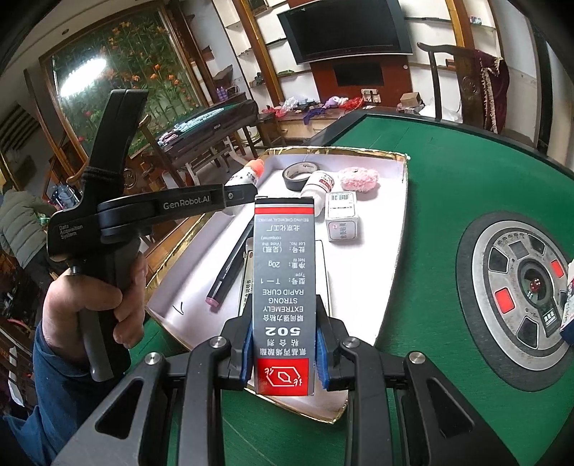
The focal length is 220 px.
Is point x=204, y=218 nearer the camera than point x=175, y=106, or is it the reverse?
Point x=204, y=218.
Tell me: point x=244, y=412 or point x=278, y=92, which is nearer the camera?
Point x=244, y=412.
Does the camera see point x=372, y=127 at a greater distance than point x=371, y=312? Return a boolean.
True
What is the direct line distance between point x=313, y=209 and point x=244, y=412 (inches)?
Roughly 6.7 inches.
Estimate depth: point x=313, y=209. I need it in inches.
Roughly 3.9 inches.
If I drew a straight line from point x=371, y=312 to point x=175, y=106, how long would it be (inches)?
Roughly 128.4 inches.
